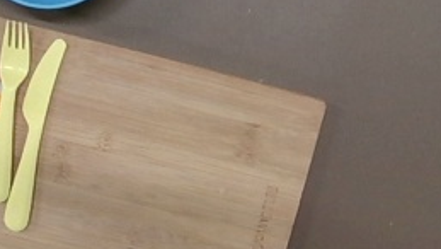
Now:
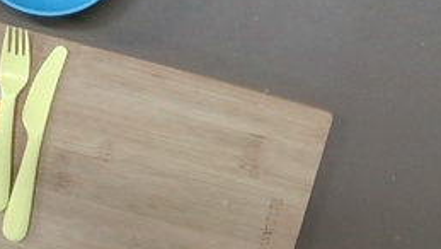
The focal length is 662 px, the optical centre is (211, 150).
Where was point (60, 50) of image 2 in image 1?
[59, 43]
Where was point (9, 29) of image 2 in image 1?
[9, 24]
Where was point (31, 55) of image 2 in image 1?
[31, 48]
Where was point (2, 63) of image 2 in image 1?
[3, 57]
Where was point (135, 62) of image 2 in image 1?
[132, 54]
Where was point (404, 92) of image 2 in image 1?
[395, 81]
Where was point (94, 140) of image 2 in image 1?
[93, 131]
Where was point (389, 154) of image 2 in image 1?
[381, 141]
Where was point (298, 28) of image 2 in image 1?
[291, 19]
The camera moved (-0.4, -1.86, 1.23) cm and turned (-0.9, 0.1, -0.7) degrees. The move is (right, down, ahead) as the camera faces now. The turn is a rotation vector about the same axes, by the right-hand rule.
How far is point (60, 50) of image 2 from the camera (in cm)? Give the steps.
In image 1: (59, 43)
Lens distortion: small
With the camera's turn undone = (59, 43) rotated by (0.9, -0.1, 0.7) degrees = (59, 30)
Disparity in y = 30 - 50 = -20 px
Pixels from centre = 30 - 150 = -120 px
Depth = (focal length * move down - pixels from centre * move ahead) / disparity = (662 * (-1.86) - (-120) * 1.23) / (-20) = (-1231.32 - (-147.6)) / (-20) = -1083.72 / (-20) = 54.2 cm
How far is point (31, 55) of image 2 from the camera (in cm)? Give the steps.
In image 1: (31, 48)
Lens distortion: small
With the camera's turn undone = (31, 48) rotated by (0.9, -0.1, 0.7) degrees = (31, 35)
Disparity in y = 35 - 55 = -20 px
Pixels from centre = 35 - 150 = -115 px
Depth = (focal length * move down - pixels from centre * move ahead) / disparity = (662 * (-1.86) - (-115) * 1.23) / (-20) = (-1231.32 - (-141.45)) / (-20) = -1089.87 / (-20) = 54.5 cm
